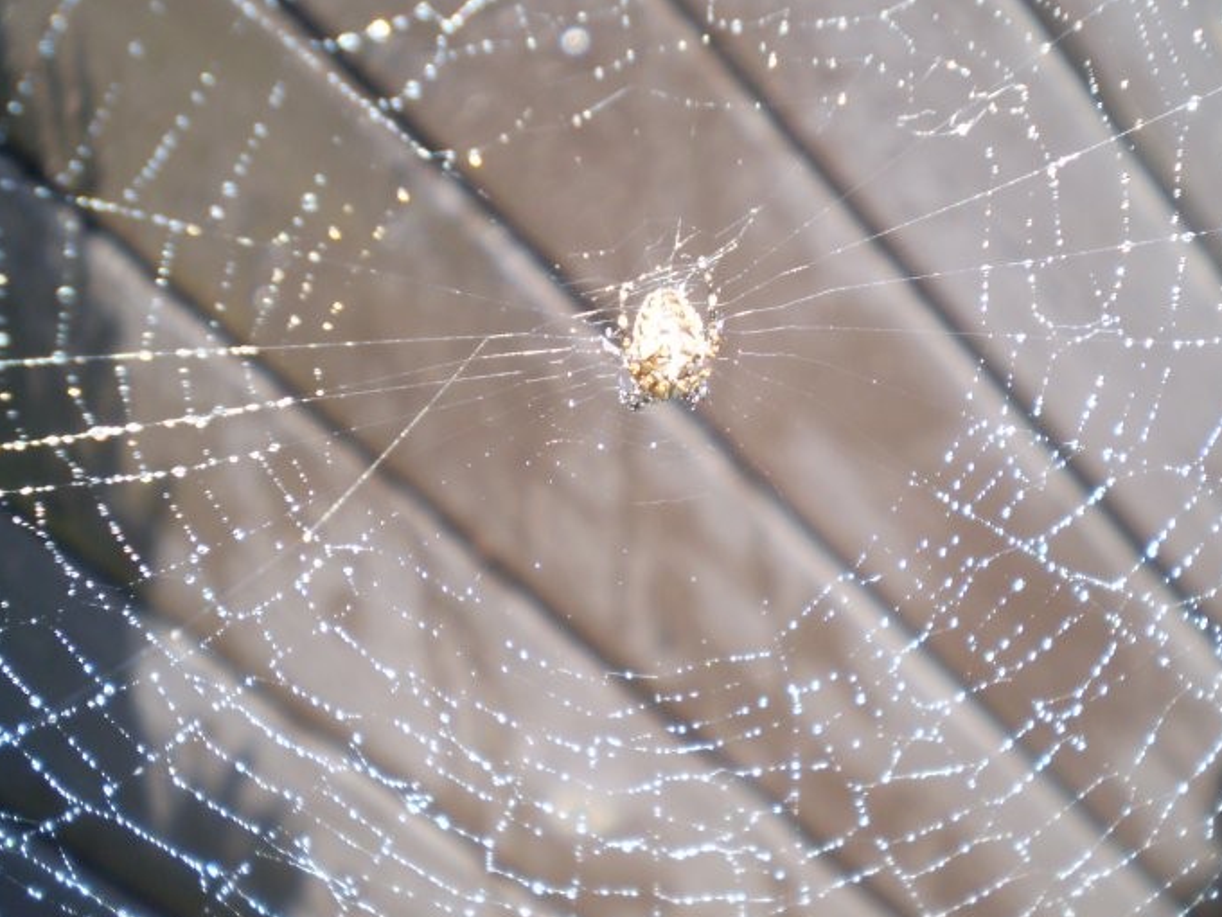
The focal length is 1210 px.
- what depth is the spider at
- 11.7 centimeters
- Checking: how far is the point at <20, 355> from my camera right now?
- 10.6 centimeters
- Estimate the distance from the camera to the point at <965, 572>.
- 13.0 centimeters
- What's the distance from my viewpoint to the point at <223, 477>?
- 11.3 centimeters
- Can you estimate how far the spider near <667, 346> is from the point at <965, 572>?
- 4.2 centimeters
